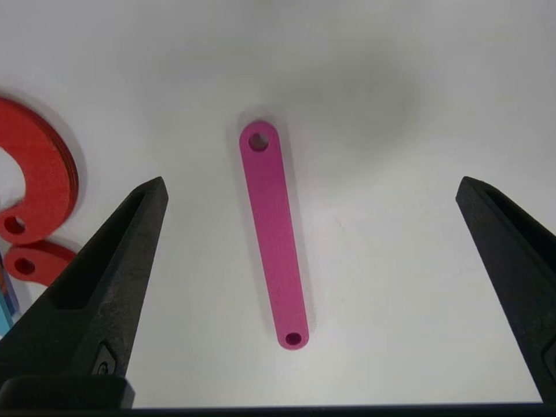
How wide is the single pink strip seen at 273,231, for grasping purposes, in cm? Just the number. 1.8
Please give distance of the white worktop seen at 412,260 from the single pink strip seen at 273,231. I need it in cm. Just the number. 7.8
